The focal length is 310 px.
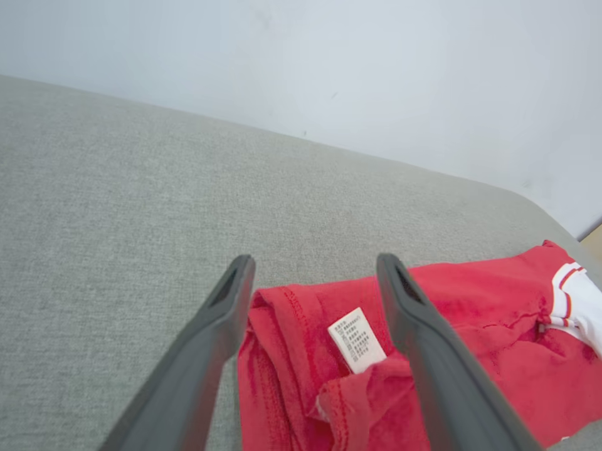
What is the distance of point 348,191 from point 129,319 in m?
0.233

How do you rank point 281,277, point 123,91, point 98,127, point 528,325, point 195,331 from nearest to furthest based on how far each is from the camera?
point 195,331
point 281,277
point 528,325
point 98,127
point 123,91

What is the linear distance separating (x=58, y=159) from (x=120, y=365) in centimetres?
16.9

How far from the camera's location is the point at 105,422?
13.2 centimetres

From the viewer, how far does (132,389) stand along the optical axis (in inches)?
5.65

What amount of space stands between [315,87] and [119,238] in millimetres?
549

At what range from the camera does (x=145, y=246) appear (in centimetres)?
19.6

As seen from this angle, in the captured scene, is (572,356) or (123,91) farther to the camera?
(123,91)

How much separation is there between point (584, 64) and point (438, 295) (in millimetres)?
874

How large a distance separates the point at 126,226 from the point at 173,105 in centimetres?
49.0

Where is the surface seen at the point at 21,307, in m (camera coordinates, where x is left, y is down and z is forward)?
(0.136, 0.040, 0.149)

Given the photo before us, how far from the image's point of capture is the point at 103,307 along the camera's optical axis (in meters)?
0.163

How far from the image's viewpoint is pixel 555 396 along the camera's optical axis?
0.220 m

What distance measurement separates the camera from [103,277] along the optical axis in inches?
6.83

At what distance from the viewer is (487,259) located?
0.330 metres

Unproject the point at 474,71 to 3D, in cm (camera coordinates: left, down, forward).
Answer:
(-39.1, -34.7, 66.9)

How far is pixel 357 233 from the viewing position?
0.916 ft

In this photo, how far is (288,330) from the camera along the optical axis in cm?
16.1

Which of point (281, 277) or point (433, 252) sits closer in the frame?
point (281, 277)

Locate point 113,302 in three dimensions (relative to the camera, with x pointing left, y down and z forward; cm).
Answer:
(9.9, 4.1, 16.6)

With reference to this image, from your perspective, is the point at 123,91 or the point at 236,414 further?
the point at 123,91

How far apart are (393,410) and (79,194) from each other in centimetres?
23.6

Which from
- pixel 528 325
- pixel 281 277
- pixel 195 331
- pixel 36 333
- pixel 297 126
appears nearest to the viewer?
pixel 195 331
